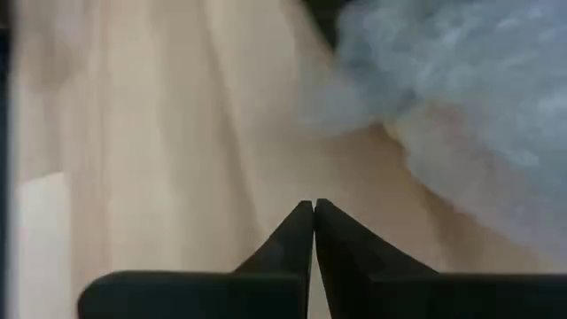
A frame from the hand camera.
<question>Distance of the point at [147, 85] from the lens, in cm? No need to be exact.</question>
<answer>18 centimetres</answer>
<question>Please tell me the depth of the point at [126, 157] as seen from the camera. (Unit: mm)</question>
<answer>162 millimetres</answer>
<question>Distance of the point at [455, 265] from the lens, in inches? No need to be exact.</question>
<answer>5 inches</answer>
